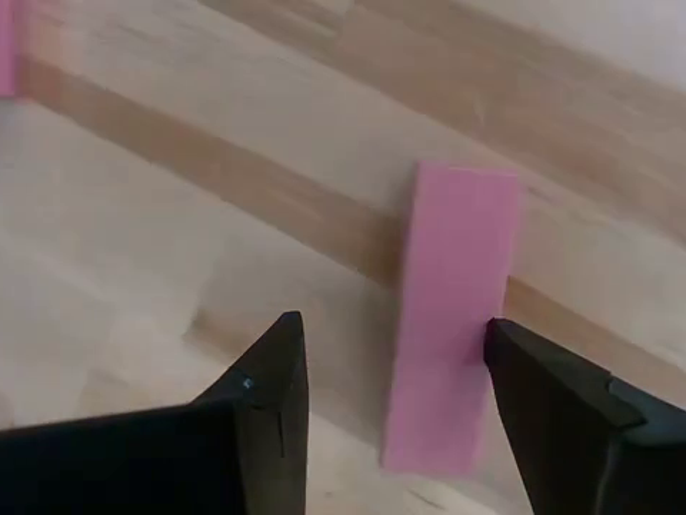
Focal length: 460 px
measured depth of the point at (430,395) (m):
0.11
the pink block located at (450,309) depth (m):
0.11
the point at (176,258) depth value (m):
0.14
farther one between the point at (490,301) and the point at (119,85):
point at (119,85)
depth of the point at (396,489) (m):
0.13
d(the point at (125,42), the pink block located at (450,309)) (m):
0.11
range the point at (176,258) to the point at (396,489) (m):
0.09
the point at (125,42) depth value (m):
0.13
